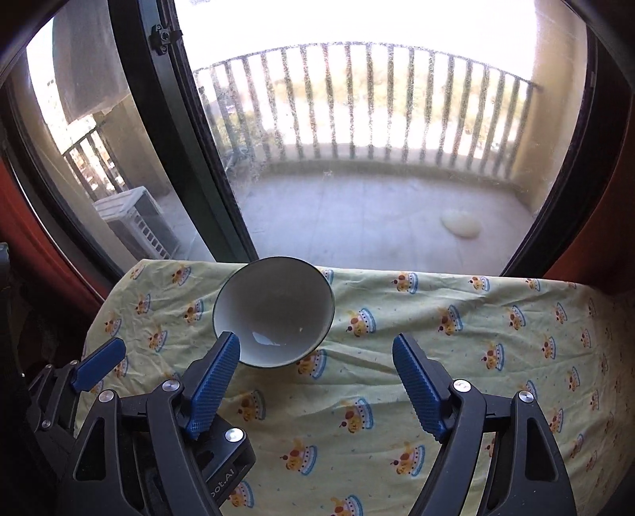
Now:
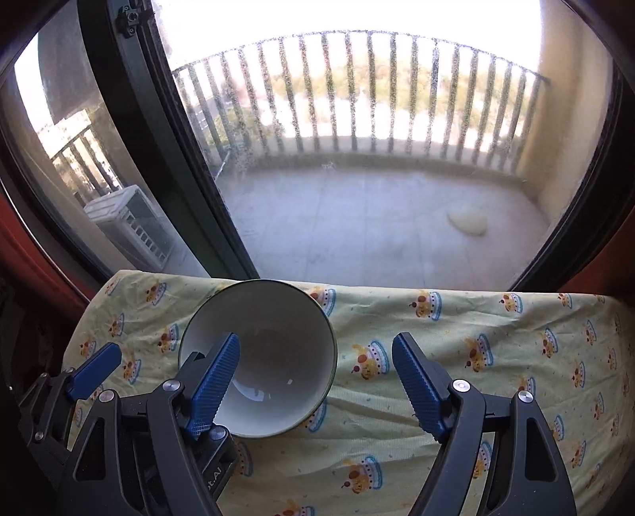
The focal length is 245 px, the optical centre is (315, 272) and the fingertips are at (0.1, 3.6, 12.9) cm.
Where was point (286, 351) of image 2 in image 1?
[297, 311]
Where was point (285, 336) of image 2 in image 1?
[297, 300]
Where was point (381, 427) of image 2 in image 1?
[371, 375]
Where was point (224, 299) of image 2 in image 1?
[248, 275]
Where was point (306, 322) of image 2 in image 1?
[313, 287]
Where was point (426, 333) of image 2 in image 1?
[406, 303]
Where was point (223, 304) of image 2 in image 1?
[247, 279]
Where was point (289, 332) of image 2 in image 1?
[300, 296]
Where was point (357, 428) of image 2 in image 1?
[351, 375]
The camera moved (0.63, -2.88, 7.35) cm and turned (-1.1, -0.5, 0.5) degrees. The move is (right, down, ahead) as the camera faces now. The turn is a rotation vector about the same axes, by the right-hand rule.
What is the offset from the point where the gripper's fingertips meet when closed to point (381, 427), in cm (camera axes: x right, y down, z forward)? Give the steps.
Same point in image 1: (371, 375)
Lens distortion: too large to triangulate
Depth: about 18.2 cm
Right of the camera: about 6.0 cm
Down from the camera: about 13.9 cm
Offset = (right, down, depth) - fingertips = (6.0, 13.9, 18.2) - (0.1, 3.6, 12.9) = (5.9, 10.3, 5.3) cm
Would the fingertips close on that exact spot? no
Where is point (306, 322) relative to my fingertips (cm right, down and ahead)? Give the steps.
Same point in image 1: (313, 287)
Lens distortion: small
With the camera's turn undone = (313, 287) rotated by (1.1, 0.5, -0.5) degrees = (315, 282)
Disparity in y = 282 - 322 = -40 px
Pixels from centre = 282 - 272 = 10 px
Depth = (focal length * move down - pixels from centre * move ahead) / disparity = (245 * (-2.88) - 10 * 7.35) / (-40) = (-705.6 - 73.5) / (-40) = -779.1 / (-40) = 19.5 cm
Right of the camera = (x - centre x) * depth / focal length = (306 - 315) * 19.5 / 245 = -0.7 cm
Down from the camera = (y - centre y) * depth / focal length = (322 - 272) * 19.5 / 245 = 4.0 cm
Offset = (right, down, depth) - fingertips = (-0.7, 4.0, 19.5) - (0.1, 3.6, 12.9) = (-0.8, 0.4, 6.6) cm
Would the fingertips close on that exact spot? no
